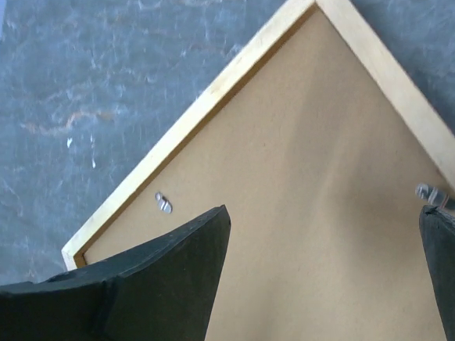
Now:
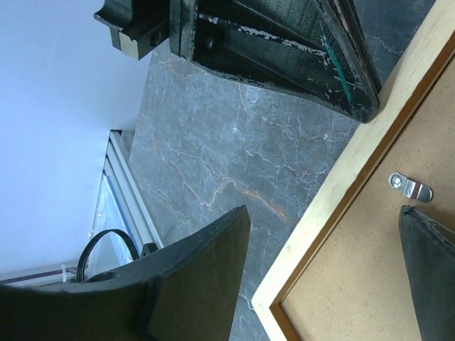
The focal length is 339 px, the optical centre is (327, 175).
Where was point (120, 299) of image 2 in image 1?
on the gripper
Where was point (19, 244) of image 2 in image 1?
out of view
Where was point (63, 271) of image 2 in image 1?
out of view
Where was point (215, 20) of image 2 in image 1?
out of view
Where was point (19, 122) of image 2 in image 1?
out of view
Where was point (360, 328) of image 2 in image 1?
out of view
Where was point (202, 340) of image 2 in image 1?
on the gripper
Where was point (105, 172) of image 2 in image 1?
out of view
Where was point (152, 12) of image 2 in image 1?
out of view
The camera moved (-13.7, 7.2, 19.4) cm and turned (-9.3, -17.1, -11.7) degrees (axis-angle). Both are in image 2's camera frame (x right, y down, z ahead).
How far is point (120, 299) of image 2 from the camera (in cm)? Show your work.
In image 1: it moves with the camera, so can't triangulate
Estimated depth ≈ 5.7 cm
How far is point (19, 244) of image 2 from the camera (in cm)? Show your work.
In image 1: out of view, so can't triangulate
Estimated depth ≈ 53.0 cm
